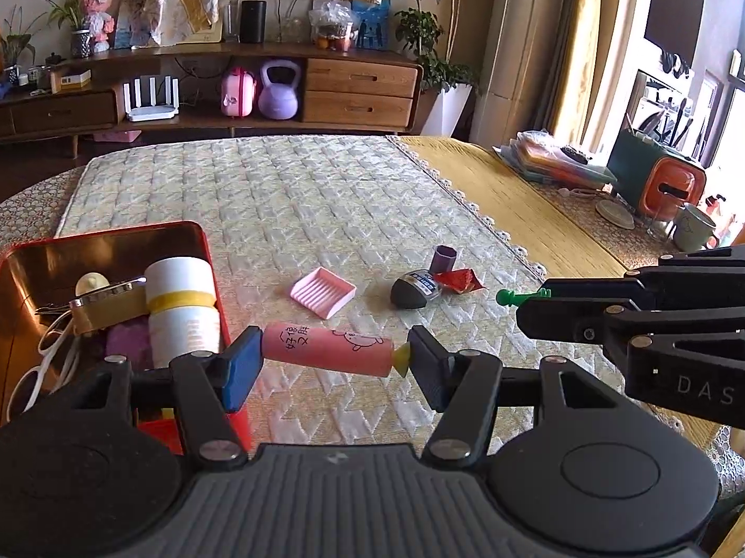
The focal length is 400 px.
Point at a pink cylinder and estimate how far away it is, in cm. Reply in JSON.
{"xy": [308, 346], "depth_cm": 14.6}
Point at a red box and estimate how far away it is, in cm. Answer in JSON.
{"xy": [37, 272], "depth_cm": 27.1}
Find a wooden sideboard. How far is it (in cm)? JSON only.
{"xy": [364, 90], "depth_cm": 165.2}
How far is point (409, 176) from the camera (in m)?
0.578
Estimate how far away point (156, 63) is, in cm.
154.3
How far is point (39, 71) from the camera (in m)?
1.310
